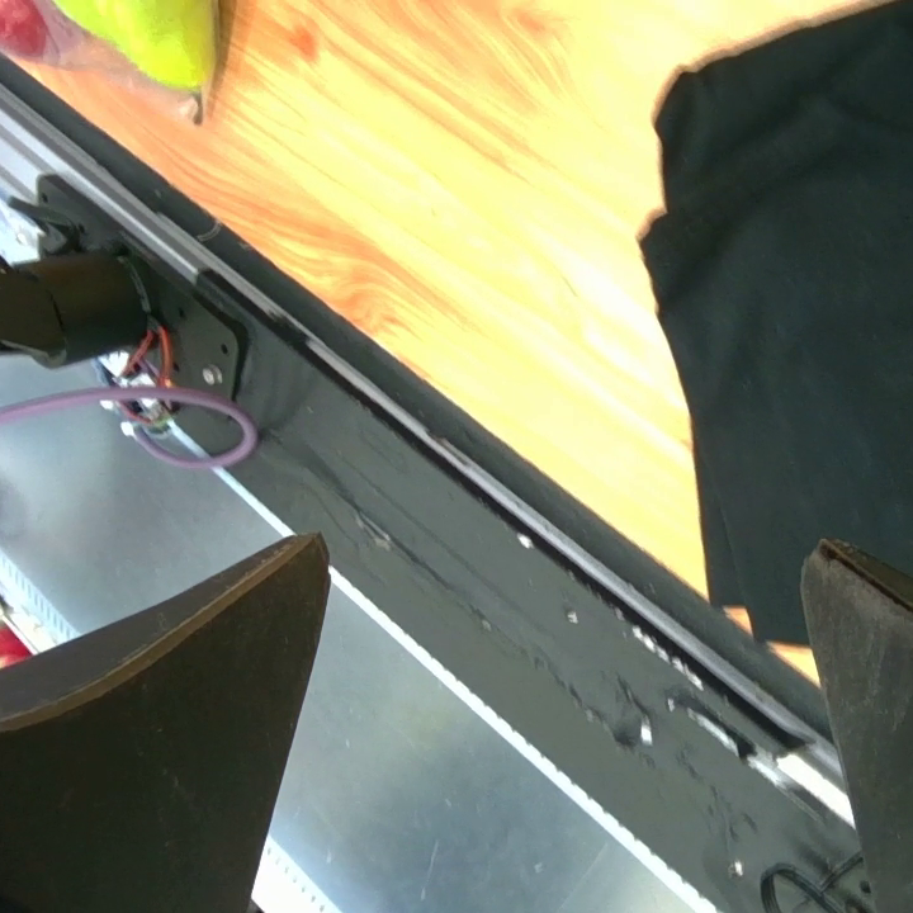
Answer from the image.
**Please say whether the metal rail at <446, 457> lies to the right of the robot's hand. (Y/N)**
N

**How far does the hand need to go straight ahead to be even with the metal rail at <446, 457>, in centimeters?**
18.9 cm

